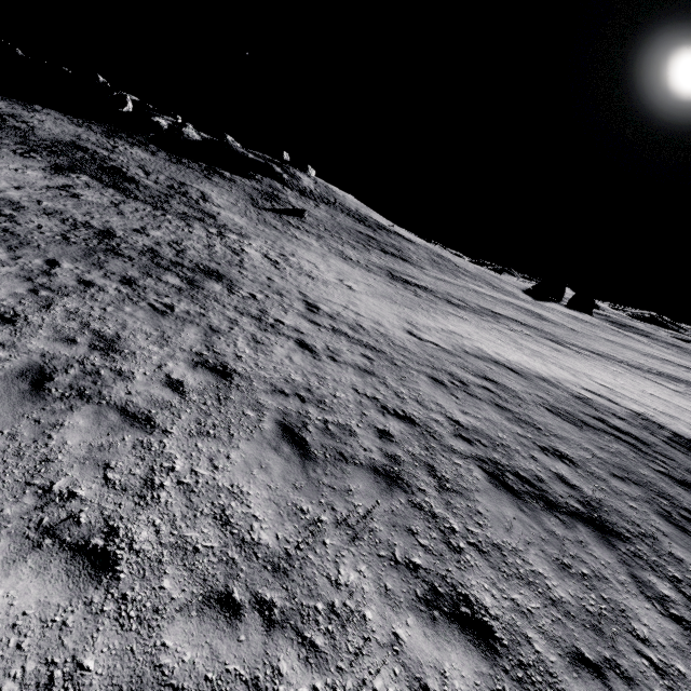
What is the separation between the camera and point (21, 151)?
2622cm

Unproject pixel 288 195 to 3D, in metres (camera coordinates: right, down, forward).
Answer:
(-9.09, -23.98, 55.41)

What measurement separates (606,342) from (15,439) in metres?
47.3

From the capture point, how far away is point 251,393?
681cm

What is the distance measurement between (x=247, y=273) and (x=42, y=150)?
87.3ft

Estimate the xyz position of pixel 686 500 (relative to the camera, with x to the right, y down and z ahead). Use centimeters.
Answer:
(822, 374, 834)

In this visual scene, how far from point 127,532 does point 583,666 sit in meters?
5.26

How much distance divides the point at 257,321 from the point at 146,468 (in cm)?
675

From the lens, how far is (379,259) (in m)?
40.1

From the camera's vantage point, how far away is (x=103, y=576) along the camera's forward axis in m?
3.23

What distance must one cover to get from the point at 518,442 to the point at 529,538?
3.21 m

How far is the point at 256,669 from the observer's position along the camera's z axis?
2.96 metres

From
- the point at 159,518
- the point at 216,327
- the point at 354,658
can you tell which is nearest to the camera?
the point at 354,658

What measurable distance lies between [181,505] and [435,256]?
6312 cm

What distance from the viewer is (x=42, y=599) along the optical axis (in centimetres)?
293

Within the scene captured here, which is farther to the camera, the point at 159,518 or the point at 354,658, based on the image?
the point at 159,518

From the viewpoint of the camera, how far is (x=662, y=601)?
5203 millimetres

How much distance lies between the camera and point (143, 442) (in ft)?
15.9

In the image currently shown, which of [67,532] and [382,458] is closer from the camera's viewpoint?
[67,532]

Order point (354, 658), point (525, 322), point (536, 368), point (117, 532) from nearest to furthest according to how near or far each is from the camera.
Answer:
point (354, 658) → point (117, 532) → point (536, 368) → point (525, 322)

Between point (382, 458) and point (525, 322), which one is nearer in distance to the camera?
point (382, 458)

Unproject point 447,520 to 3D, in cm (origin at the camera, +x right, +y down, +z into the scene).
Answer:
(156, 269, 530)

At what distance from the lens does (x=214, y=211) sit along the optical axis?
31.1 meters
